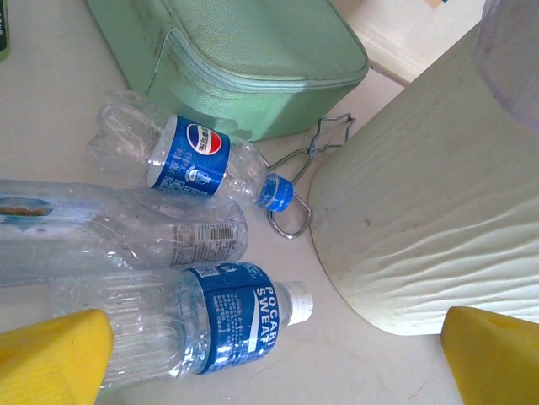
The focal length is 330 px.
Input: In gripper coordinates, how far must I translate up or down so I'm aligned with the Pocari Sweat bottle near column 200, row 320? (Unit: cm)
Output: Down: 6.0 cm.
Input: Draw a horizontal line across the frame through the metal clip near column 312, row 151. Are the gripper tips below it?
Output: Yes.
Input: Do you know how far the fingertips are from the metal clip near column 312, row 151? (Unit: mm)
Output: About 289 mm.
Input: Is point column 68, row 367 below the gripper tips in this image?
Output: Yes.
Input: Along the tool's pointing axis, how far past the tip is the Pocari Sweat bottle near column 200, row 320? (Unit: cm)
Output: About 6.1 cm.
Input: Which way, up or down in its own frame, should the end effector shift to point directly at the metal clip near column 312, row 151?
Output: Down.
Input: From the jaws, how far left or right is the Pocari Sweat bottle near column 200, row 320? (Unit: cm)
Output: Left: 3.8 cm.
